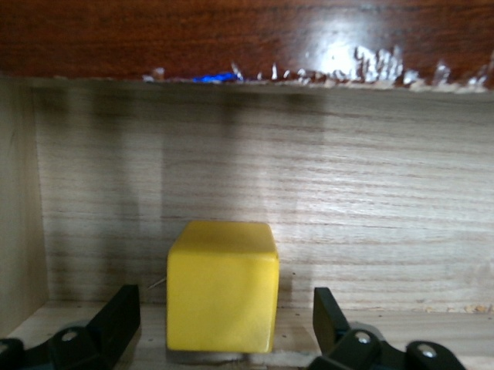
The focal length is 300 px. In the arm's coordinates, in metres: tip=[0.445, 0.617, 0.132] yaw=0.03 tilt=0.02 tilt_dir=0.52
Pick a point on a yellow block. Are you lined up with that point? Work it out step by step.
Yellow block: at (222, 287)
Going straight down, the gripper lands at: (229, 294)
Error right in the picture ≈ -0.001 m
Error up in the picture ≈ 0.018 m
Picture right, in the arm's axes = (cos(yaw), sin(yaw)) = (cos(0.03), sin(0.03)) = (1.000, 0.030)
Picture up, in the arm's axes = (-sin(yaw), cos(yaw)) = (-0.030, 1.000)
Move = error right × picture right + error up × picture up = -0.001 × (1.000, 0.030) + 0.018 × (-0.030, 1.000) = (-0.002, 0.018) m
New position = tip + move = (0.445, 0.617) + (-0.002, 0.018) = (0.443, 0.635) m
Distance to move = √((-0.002)² + 0.018²) = 0.018 m
Lined up (within 0.02 m)? 0.018 < 0.02, so yes
